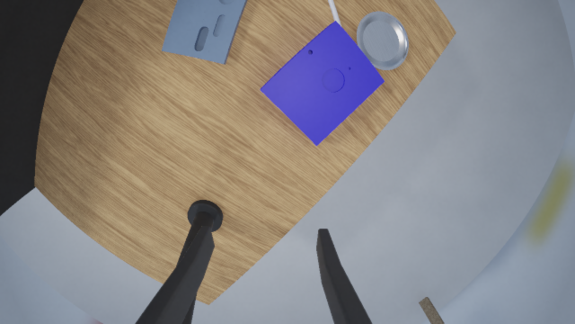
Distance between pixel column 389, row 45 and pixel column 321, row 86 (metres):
0.204
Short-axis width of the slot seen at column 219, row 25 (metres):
0.014
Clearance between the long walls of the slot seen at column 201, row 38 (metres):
0.020
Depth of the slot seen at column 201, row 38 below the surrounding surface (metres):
0.014
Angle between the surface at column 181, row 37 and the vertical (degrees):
90
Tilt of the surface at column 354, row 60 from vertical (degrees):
90
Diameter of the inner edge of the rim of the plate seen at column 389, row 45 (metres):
0.127
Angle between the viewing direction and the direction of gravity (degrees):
23
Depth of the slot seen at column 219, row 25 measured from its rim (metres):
0.006
